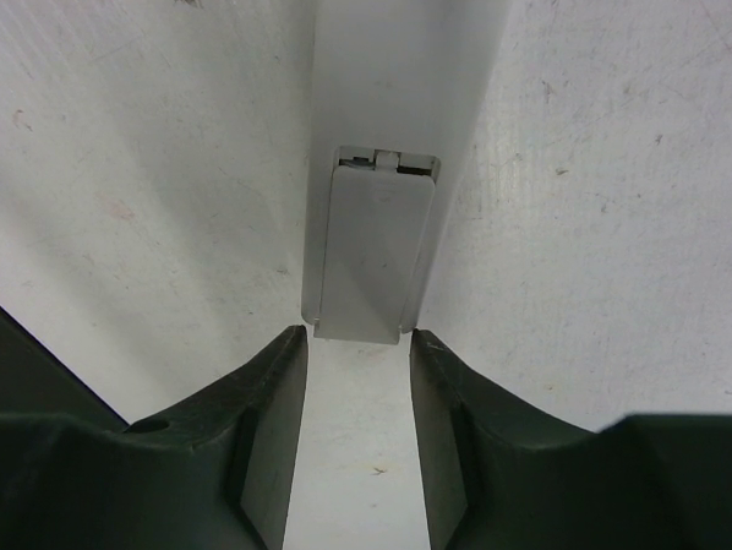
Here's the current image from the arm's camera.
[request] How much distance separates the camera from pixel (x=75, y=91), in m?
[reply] About 0.118 m
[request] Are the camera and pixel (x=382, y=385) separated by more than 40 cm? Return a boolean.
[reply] False
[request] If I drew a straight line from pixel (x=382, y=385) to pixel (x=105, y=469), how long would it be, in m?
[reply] About 0.168 m
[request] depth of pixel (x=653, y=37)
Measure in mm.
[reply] About 107 mm
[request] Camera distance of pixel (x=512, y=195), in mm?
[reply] About 137 mm
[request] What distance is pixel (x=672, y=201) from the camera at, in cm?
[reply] About 13.7 cm
